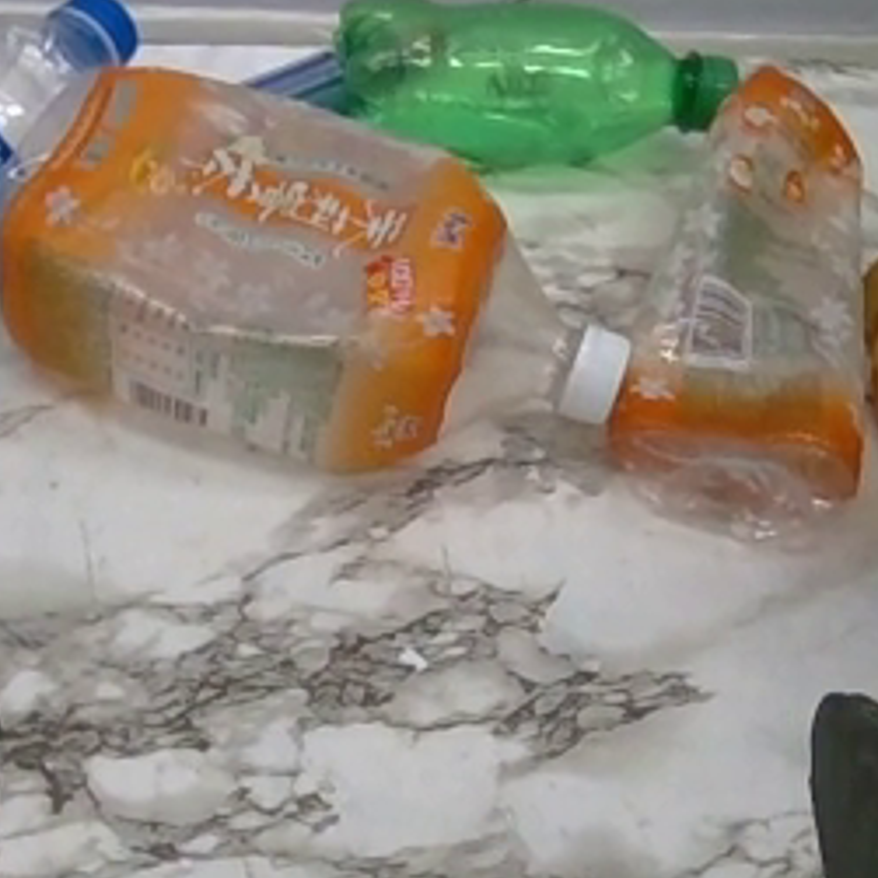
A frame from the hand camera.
Taking error as where the robot ended minus where it should be, in image x increasing rightward: if it should be at the orange bottle at <736, 428> but ended at the blue cap at <89, 19>, is the error positive or negative? Answer: Negative.
So that the arms' paths don't cross, which object should the left-hand arm in the image handle, the blue cap at <89, 19> or the orange bottle at <736, 428>? Answer: The blue cap.
If the picture were flipped upside down, would the orange bottle at <736, 428> be above the blue cap at <89, 19>? Answer: Yes.
